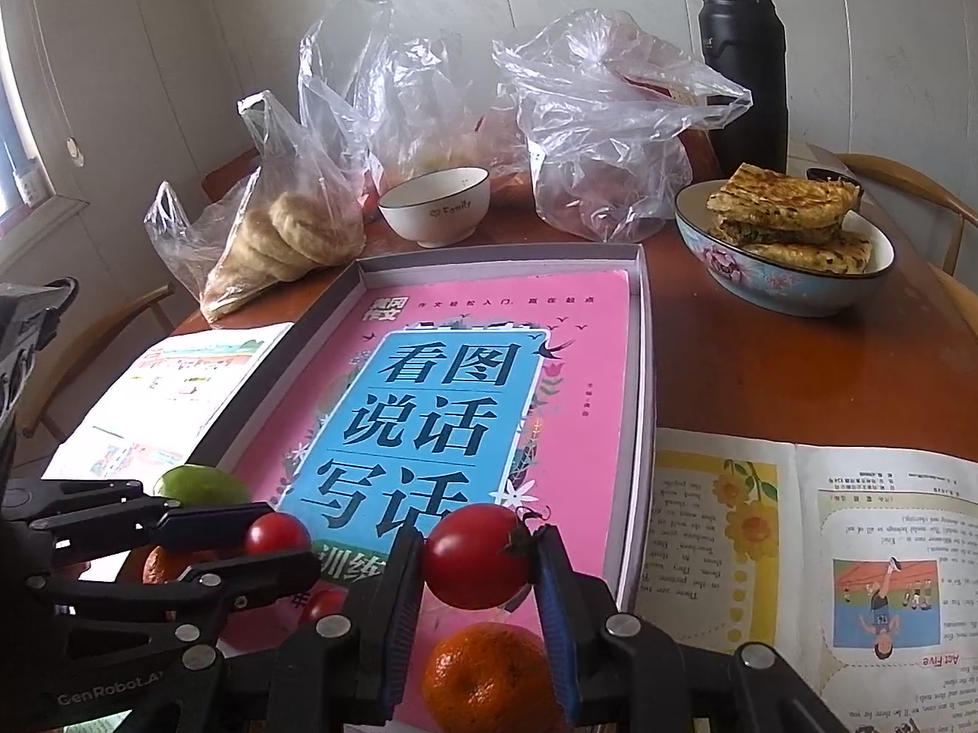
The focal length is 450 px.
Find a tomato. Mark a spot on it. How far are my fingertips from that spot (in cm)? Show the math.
Where the fingertips would meet: at (484, 547), depth ≈ 12.9 cm
Tomato: at (479, 551), depth ≈ 10.7 cm
Forward = object depth - fingertip depth = 10.7 - 12.9 = -2.2 cm
Right of the fingertips ≈ -0.1 cm
Down from the fingertips ≈ -0.5 cm
Straight-line distance = sqrt(forward^2 + right^2 + down^2) = sqrt((-2.2)^2 + (-0.1)^2 + (-0.5)^2) = 2.3 cm
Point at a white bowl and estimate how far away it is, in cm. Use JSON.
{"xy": [438, 208], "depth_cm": 37.3}
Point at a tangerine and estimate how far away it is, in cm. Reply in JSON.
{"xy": [487, 677], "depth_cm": 10.9}
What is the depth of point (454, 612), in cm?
16.2
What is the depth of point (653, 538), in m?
0.176
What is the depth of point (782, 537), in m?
0.158
